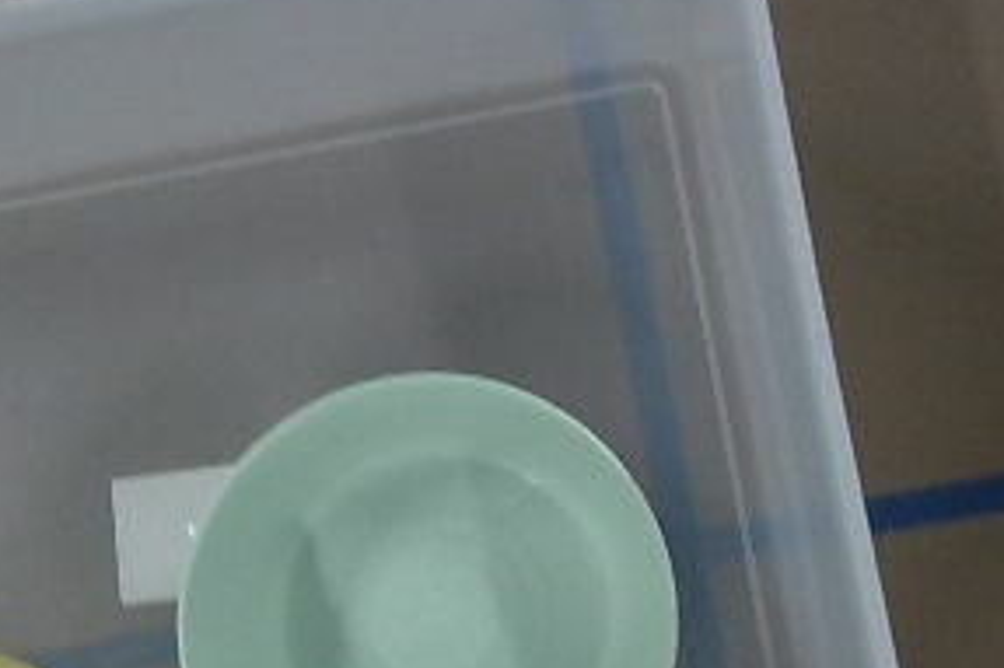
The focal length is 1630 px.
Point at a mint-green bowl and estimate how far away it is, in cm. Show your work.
Pixel: (432, 596)
Edge pixels: (180, 624), (676, 624)
Size in the image = 676 - 180 = 496 px
Real size ≈ 12.0 cm
Depth = focal length * real size / size in the image = 1630 * 12.0 / 496 = 39.4 cm
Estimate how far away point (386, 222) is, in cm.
45.1
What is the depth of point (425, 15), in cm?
39.5
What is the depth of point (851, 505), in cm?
32.8
